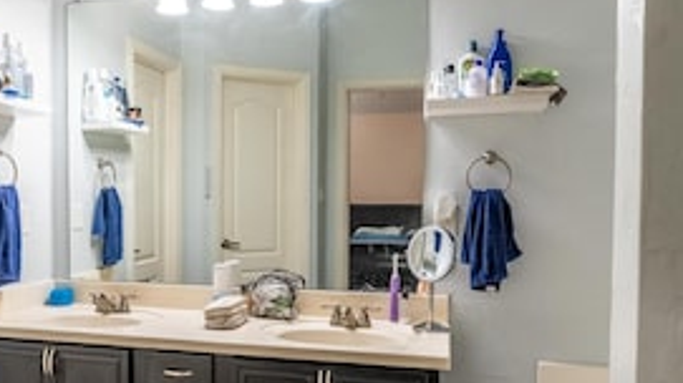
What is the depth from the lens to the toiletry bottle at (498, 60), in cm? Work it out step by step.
Edges: (497, 28), (502, 93)
Physical size across the line of sight ≈ 22.5 cm
Apparent size = √((502 - 497)² + (93 - 28)²) = 65 px
Focal length ≈ 660 px
Depth = focal length · physical size / apparent size = 660 · 22.5 / 65 = 228.5 cm
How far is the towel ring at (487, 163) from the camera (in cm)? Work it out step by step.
Edges: (465, 173), (513, 173)
Physical size across the line of sight ≈ 17.7 cm
Apparent size = 513 - 465 = 48 px
Depth = focal length · physical size / apparent size = 660 · 17.7 / 48 = 243.4 cm
